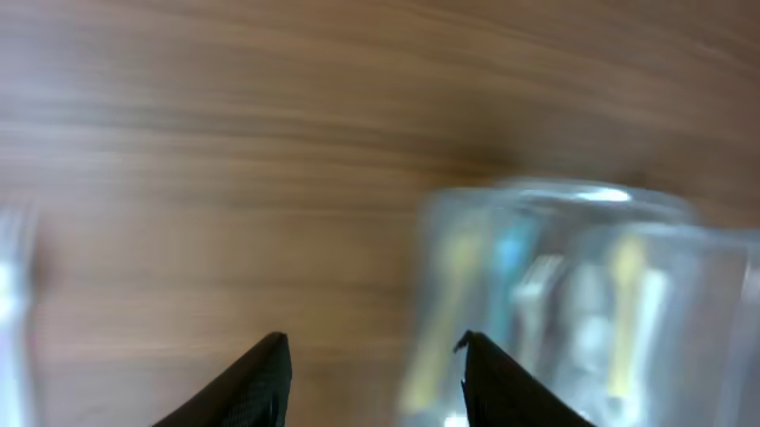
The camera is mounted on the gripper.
(1) The containers near column 570, row 310, left or right of the fingertips, and how much? Give it in inches.
Solution: 6.4 inches to the right
(2) Along the direction of approach, how far does the containers near column 570, row 310 lie ahead of the tips? Give it in inches.
Solution: about 7.3 inches
